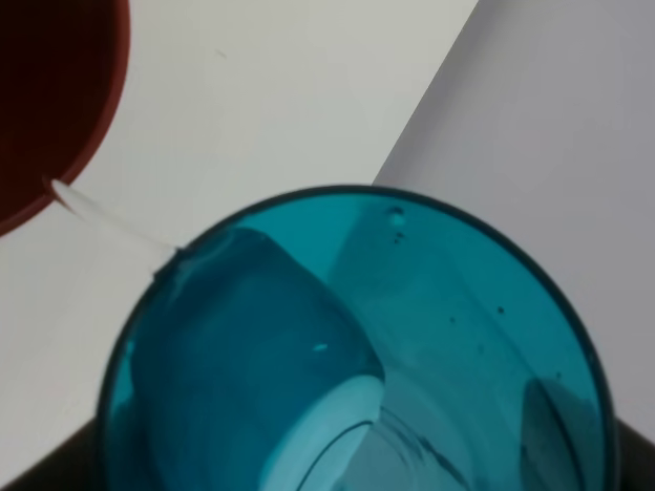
* **the spot at (240,16) or the spot at (574,222) in front:** The spot at (240,16).
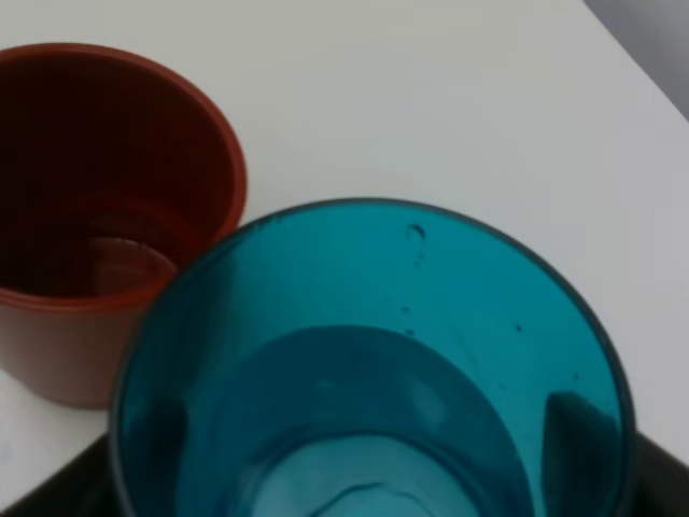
* **the teal cup at (378,365) or the spot at (97,36) in front:** The teal cup at (378,365).
